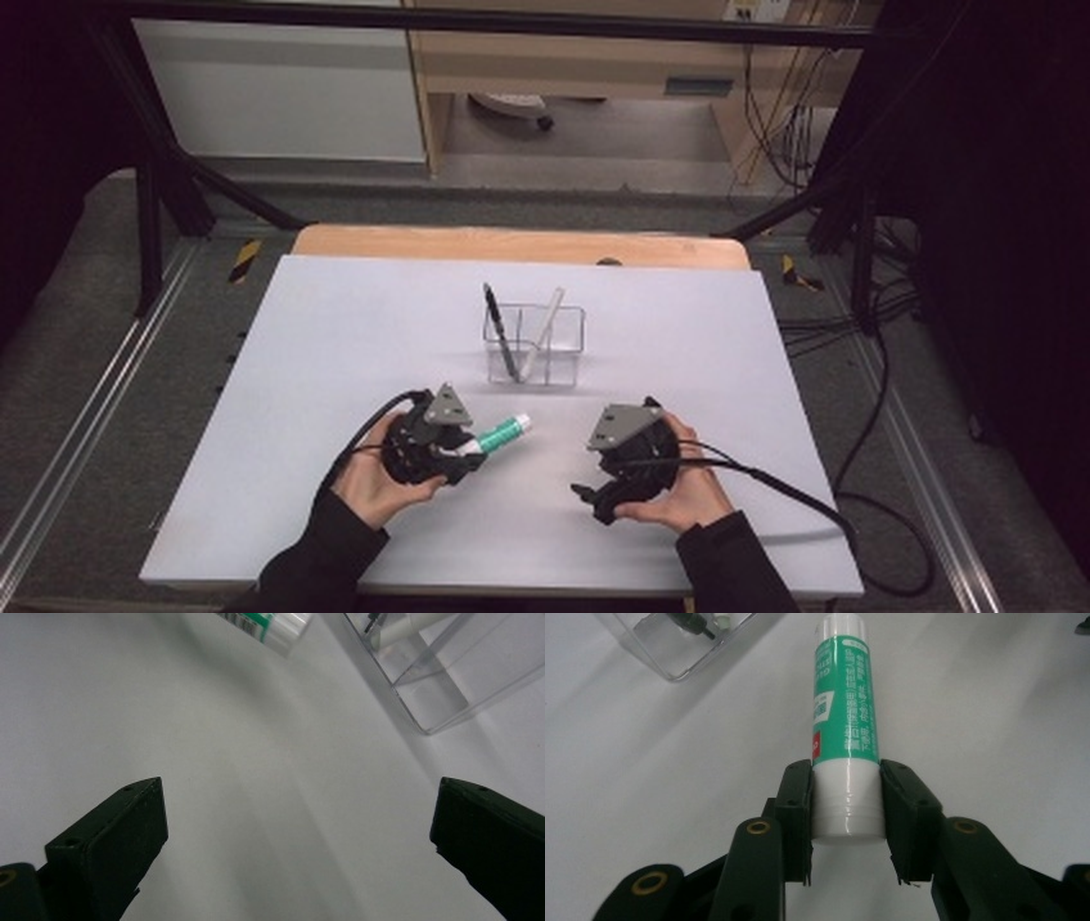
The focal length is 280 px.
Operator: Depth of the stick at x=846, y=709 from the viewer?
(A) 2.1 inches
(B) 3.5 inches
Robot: (B) 3.5 inches
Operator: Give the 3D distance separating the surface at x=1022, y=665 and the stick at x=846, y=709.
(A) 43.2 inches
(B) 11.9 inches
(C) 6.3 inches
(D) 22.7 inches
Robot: (C) 6.3 inches
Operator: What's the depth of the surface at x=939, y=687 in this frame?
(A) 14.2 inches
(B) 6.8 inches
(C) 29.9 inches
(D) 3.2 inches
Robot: (B) 6.8 inches
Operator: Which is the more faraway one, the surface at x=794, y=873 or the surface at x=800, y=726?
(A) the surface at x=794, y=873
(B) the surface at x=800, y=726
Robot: (B) the surface at x=800, y=726
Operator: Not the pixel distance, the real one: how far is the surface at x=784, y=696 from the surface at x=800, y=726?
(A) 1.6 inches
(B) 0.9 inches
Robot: (B) 0.9 inches
